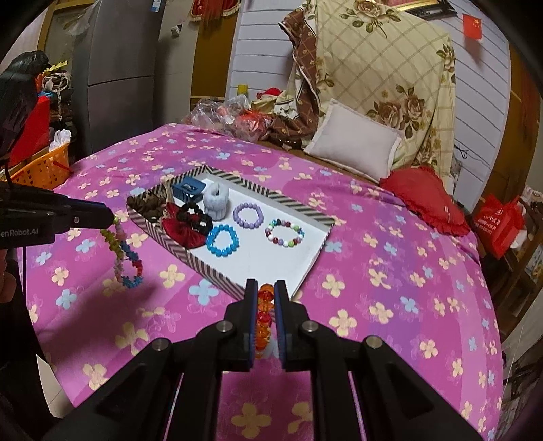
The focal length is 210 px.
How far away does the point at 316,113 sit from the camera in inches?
35.76

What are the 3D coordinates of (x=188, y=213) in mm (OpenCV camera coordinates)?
(-132, -34, 357)

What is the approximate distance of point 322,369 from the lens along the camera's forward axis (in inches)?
2.16

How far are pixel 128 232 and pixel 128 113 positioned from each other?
4.271ft

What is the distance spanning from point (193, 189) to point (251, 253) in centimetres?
20.8

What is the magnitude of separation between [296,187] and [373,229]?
218 millimetres

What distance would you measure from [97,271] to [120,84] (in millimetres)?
1360

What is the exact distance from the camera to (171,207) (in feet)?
1.120

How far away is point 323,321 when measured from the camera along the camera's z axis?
0.250 metres

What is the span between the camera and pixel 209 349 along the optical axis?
64 mm

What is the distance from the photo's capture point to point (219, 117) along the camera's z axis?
0.971m

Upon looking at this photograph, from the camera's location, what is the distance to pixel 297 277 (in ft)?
0.987

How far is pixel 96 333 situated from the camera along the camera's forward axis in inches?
6.88

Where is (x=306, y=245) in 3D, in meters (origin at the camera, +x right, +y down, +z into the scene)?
(0.079, 0.023, 0.361)

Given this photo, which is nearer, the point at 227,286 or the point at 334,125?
the point at 227,286

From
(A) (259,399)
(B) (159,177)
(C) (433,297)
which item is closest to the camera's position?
(A) (259,399)

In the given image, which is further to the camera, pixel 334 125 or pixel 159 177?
pixel 334 125
